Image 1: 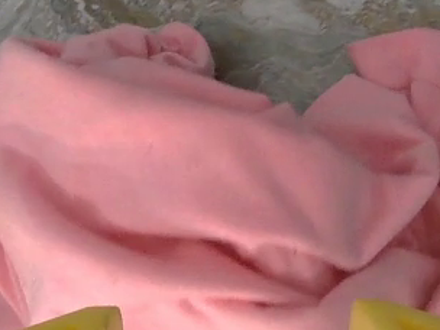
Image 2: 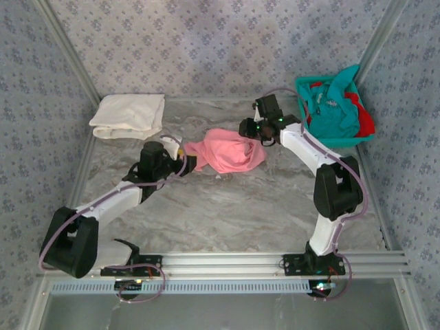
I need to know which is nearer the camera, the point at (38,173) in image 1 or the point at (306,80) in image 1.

The point at (38,173) in image 1

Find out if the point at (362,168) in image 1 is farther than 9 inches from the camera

No

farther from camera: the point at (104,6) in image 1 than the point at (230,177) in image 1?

Yes

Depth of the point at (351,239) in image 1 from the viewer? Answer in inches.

~6.4 inches

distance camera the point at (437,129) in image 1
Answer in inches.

~7.8 inches

